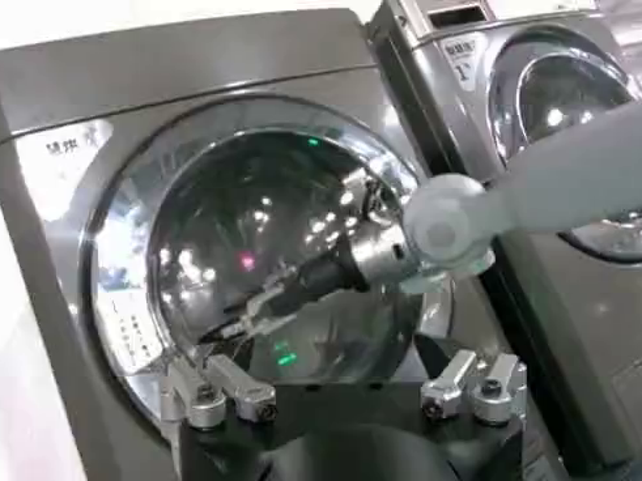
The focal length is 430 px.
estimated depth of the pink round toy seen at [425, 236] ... no pink round toy visible
